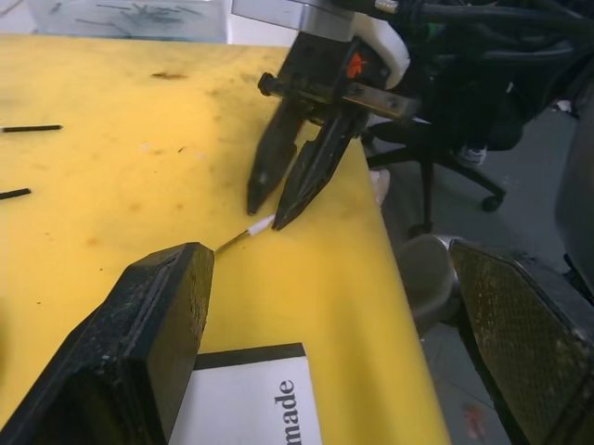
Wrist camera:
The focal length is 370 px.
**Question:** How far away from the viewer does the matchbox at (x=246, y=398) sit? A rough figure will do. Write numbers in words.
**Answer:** fourteen centimetres

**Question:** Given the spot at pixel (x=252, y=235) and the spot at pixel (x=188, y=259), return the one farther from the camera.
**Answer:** the spot at pixel (x=252, y=235)

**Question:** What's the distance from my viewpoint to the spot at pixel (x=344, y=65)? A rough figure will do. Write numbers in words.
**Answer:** eighteen centimetres

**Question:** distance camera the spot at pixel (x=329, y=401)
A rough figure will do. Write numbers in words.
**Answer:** fifteen centimetres

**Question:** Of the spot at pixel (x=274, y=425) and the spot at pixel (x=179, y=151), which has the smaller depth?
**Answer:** the spot at pixel (x=274, y=425)

